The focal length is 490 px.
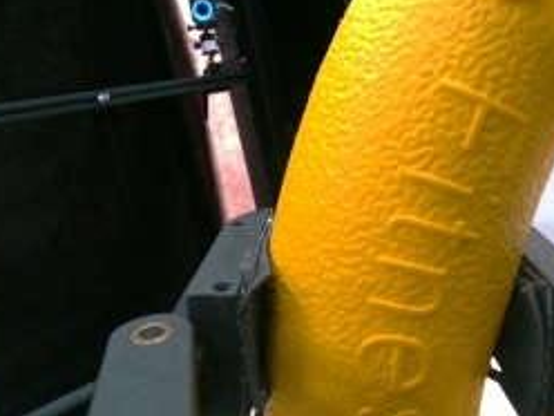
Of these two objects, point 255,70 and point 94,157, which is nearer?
point 94,157

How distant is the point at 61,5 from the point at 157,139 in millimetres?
387

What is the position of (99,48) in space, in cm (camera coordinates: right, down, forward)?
(-44.5, -40.5, 130.0)

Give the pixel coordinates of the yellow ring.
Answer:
(421, 231)

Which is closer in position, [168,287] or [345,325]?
[345,325]

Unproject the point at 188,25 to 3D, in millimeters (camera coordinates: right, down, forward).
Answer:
(-249, -526, 1455)

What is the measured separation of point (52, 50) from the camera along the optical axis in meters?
1.229

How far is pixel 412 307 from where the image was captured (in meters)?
0.069

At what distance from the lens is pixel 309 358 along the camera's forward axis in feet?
0.250

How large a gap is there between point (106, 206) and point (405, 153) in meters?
1.331

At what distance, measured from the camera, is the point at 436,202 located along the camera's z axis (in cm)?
6.6

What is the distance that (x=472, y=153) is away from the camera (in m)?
0.064

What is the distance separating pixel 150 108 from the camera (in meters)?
1.391

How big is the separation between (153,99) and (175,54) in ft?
0.508

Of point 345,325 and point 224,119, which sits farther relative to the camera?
point 224,119

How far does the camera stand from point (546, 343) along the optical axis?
6.8 centimetres

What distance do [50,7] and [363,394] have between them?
1.363m

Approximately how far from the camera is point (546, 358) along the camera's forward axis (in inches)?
2.68
